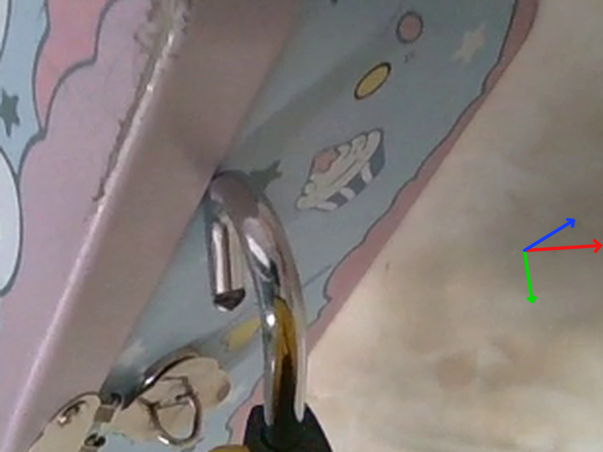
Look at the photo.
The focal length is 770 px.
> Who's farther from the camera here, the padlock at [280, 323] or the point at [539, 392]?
The point at [539, 392]
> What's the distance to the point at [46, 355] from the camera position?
Approx. 0.100 m
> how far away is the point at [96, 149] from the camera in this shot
Approx. 0.083 m
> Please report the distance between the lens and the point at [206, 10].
Approx. 0.074 m
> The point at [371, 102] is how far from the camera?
Approx. 0.107 m
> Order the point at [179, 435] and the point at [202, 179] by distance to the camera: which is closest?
The point at [202, 179]
